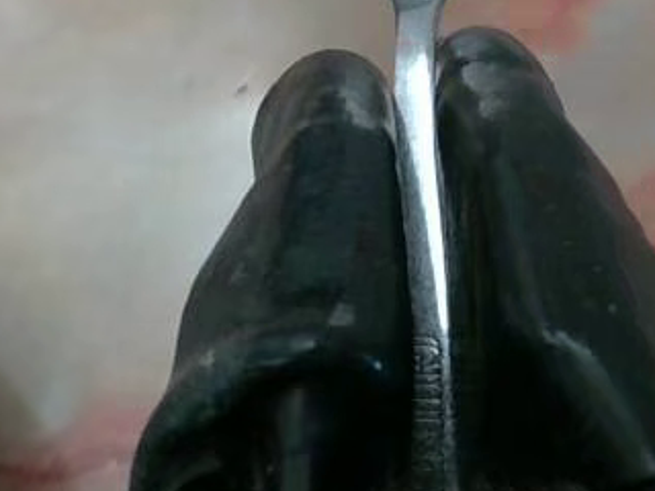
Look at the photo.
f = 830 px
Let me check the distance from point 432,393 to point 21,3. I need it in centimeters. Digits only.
17.4

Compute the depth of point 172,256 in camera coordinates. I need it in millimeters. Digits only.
168

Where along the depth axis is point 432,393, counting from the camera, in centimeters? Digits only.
7.2

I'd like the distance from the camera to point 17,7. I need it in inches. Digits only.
8.1

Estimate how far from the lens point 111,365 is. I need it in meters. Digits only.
0.157

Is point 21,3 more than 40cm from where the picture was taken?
no

